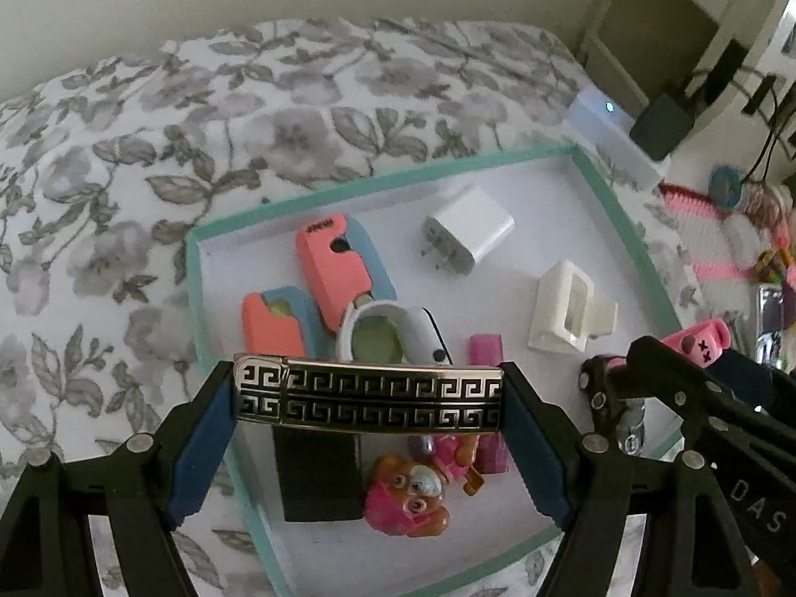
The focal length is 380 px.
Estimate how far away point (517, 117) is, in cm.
30.2
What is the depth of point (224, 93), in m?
0.30
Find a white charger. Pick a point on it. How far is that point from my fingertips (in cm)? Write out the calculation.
Where the fingertips would meet: at (363, 365), depth ~ 13.1 cm
White charger: at (473, 223), depth ~ 21.8 cm
Ahead = object depth - fingertip depth = 21.8 - 13.1 = 8.7 cm
Right of the fingertips ~ 6.5 cm
Down from the fingertips ~ -6.0 cm
Distance = sqrt(ahead**2 + right**2 + down**2) = sqrt(8.7**2 + 6.5**2 + (-6.0)**2) = 12.4 cm
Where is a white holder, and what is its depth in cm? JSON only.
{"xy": [568, 315], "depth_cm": 20.2}
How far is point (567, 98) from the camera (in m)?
0.33
